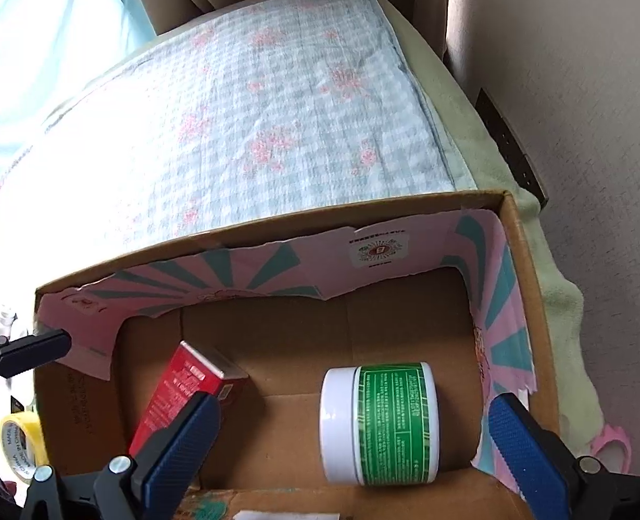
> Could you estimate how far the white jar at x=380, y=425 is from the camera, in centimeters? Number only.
13.0
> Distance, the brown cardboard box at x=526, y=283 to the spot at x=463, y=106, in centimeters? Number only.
25.6
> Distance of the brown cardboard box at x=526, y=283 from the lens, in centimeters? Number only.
10.8
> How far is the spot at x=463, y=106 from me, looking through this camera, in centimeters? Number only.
28.6
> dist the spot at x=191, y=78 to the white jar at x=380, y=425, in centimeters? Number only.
43.5
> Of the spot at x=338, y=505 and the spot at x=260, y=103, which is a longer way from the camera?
spot at x=260, y=103
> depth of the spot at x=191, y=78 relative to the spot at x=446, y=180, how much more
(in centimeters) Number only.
11.5
